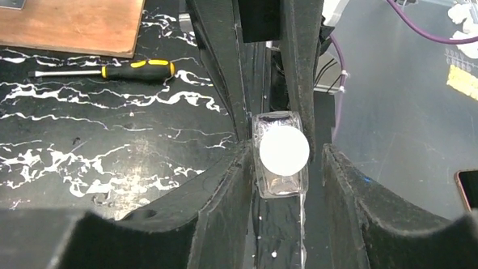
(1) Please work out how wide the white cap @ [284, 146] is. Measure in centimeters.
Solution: 1.5 cm.
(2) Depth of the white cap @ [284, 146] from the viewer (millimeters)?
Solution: 109 mm.
